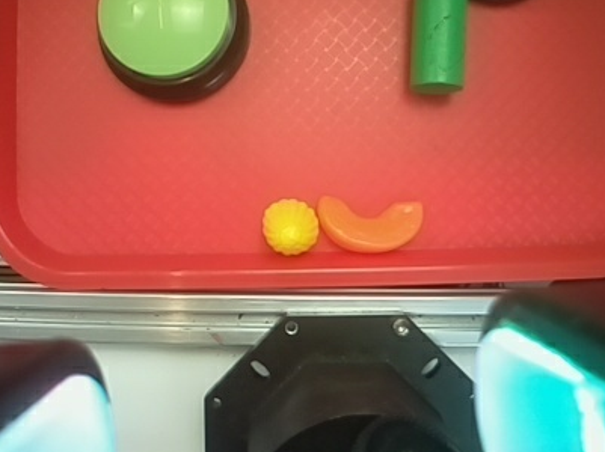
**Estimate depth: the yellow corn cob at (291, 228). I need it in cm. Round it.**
around 26 cm

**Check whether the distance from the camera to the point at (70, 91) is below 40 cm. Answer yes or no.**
yes

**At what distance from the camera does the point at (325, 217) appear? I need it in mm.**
around 280 mm

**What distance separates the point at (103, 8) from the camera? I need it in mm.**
around 247 mm

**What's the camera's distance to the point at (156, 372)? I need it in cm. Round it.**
around 29 cm

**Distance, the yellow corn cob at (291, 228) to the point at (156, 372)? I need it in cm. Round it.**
around 12 cm

